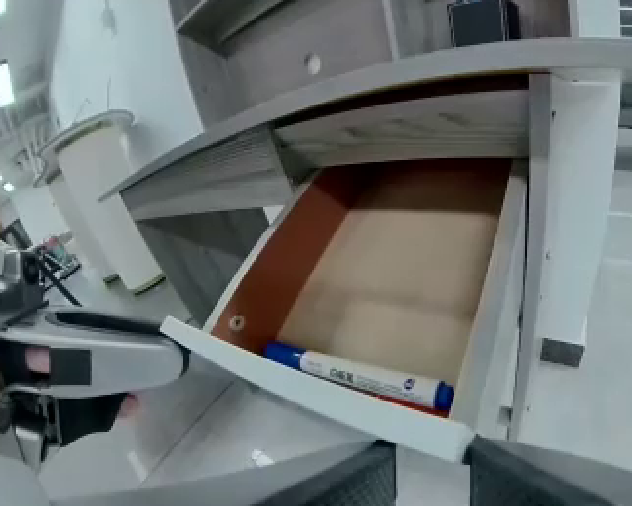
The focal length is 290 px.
How far away from the viewer does the point at (283, 471) sit (millimetres)? Digits only. -> 74
How far away from the viewer does the point at (391, 270) sit (millimetres)? Digits only. -> 227
How far away from the viewer does the point at (385, 282) sit (millimetres)? Digits only. -> 223
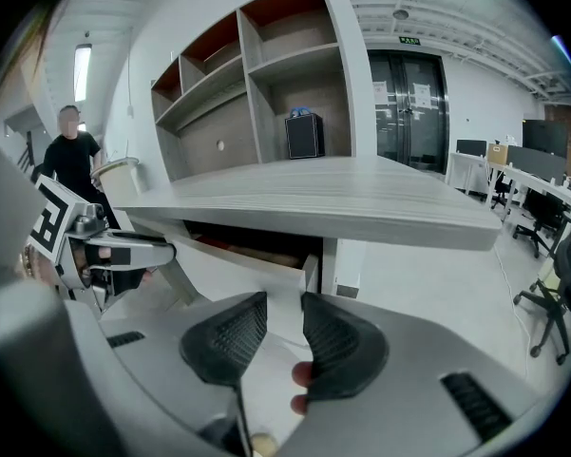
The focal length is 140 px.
How far away from the viewer does the point at (290, 187) sit (millimetres)? Digits only. -> 97
How far away from the viewer does the point at (270, 285) sit (millimetres)? Digits only. -> 107
How far away from the viewer does the point at (316, 316) sit (millimetres)? Digits only. -> 86
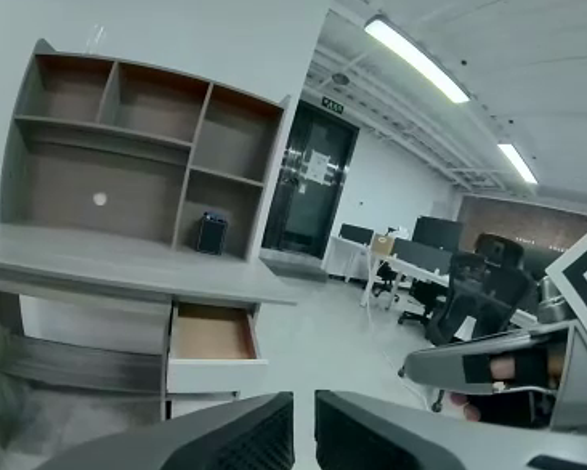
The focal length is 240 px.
How far away from the viewer does the point at (376, 308) sit (millimetres)? Digits only. -> 3038
How far away from the viewer does the point at (358, 164) sit (millimetres)? Digits only. -> 3962
How far away from the viewer does the point at (241, 206) sit (millimetres)? Digits only. -> 922
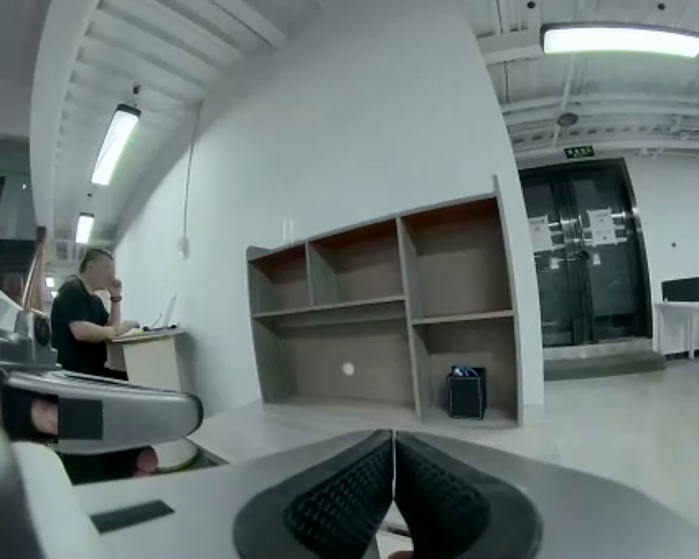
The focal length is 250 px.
How far away from the viewer does the point at (368, 108) sit (millimetres)? Digits only. -> 861
How far away from the viewer does the point at (312, 335) sit (millimetres)? Digits only. -> 910
How far away from the viewer does the point at (492, 297) sit (millimetres)? Digits only. -> 581
